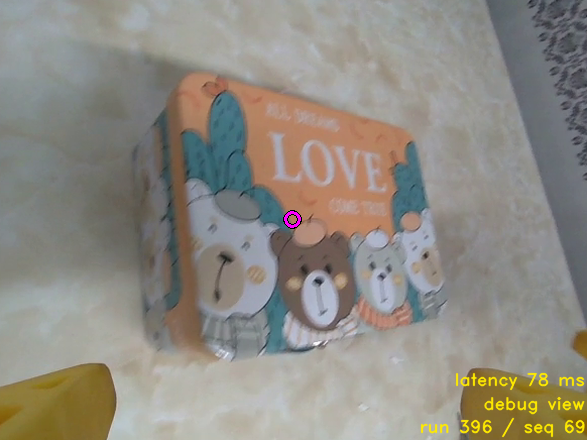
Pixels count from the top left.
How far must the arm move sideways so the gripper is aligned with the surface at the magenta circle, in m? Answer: Right by 0.002 m
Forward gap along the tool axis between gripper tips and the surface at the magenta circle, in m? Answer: Roughly 0.110 m
